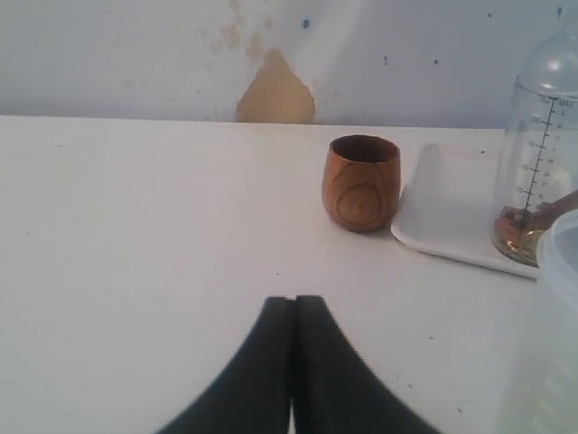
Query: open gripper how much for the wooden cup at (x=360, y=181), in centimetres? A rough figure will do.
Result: 6 centimetres
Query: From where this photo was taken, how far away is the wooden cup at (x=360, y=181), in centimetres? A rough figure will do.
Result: 39 centimetres
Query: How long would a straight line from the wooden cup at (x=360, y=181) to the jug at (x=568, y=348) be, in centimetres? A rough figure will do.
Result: 21 centimetres
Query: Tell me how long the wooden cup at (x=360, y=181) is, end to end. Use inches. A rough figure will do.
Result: 3 inches
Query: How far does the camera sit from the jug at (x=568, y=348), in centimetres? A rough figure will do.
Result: 21 centimetres
